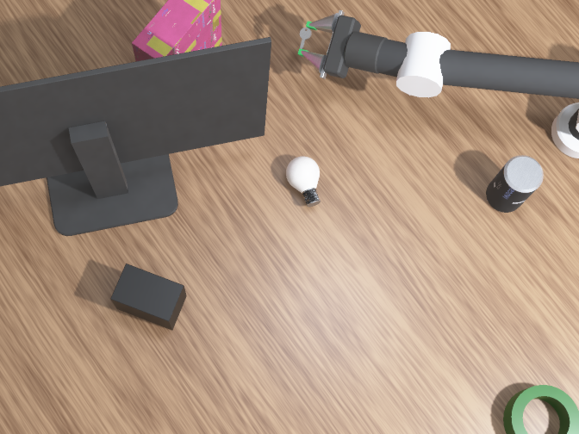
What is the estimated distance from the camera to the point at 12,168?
4.747 ft

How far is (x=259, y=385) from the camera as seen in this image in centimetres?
153.0

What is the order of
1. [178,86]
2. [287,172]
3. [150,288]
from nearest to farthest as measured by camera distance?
1. [178,86]
2. [150,288]
3. [287,172]

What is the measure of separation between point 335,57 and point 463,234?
386 mm

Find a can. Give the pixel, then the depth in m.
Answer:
[514, 183], 1.528 m

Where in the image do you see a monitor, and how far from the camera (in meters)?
[96,128], 1.348 meters

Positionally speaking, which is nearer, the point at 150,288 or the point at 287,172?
the point at 150,288

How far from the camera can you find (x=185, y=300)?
5.131 ft

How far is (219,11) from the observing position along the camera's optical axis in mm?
1562

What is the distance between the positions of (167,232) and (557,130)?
718mm

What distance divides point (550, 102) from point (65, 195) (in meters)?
0.897

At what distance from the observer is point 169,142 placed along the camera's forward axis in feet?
4.898

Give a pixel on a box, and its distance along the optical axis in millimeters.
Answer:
(149, 296), 1475 millimeters

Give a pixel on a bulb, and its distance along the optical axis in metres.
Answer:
(304, 178), 1.584 metres

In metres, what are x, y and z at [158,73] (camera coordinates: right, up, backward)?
(-0.180, 0.196, -1.247)

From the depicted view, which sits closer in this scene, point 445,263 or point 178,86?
point 178,86

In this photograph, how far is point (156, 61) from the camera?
1.217 meters

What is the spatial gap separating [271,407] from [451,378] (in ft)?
1.003

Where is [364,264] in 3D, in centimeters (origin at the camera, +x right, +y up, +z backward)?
(13.1, -8.3, -160.0)

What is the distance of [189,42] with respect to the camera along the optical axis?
1.528m

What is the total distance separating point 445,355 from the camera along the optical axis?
5.126ft
